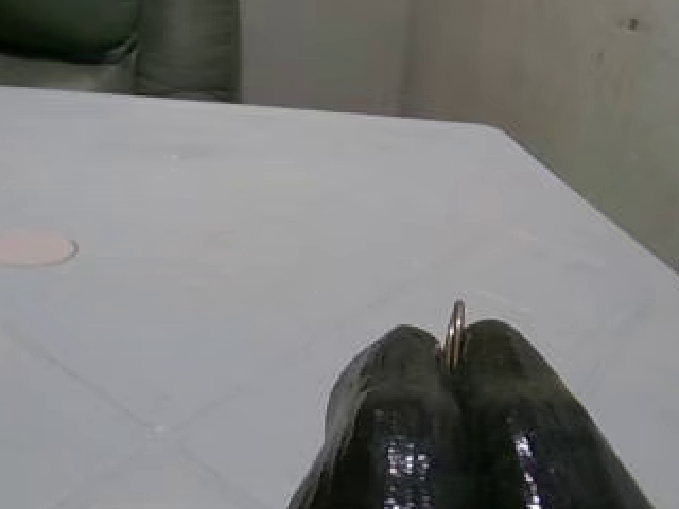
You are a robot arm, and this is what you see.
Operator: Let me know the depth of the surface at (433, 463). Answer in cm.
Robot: 6.8 cm
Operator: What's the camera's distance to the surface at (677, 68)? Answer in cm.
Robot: 78.8 cm
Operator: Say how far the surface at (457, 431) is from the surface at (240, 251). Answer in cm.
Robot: 39.6 cm
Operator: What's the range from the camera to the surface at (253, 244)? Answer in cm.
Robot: 47.6 cm
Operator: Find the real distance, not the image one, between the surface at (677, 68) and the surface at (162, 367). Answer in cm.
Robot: 62.3 cm
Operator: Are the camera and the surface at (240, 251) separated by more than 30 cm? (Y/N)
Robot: Y
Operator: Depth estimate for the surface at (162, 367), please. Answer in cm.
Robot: 33.9 cm
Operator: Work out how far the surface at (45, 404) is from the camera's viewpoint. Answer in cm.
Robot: 30.7 cm
